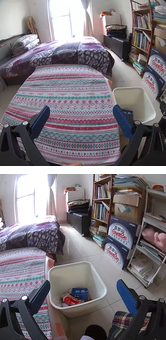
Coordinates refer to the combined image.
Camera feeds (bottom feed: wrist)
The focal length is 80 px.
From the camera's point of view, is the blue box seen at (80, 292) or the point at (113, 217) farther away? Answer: point at (113, 217)
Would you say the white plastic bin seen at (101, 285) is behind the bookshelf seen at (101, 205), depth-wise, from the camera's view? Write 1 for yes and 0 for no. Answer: 0
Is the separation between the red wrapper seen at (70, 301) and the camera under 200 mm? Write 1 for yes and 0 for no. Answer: 0
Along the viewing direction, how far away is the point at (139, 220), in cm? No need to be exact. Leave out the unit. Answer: 51
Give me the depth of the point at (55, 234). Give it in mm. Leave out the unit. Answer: 664
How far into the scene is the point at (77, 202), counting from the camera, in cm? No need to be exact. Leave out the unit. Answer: 162
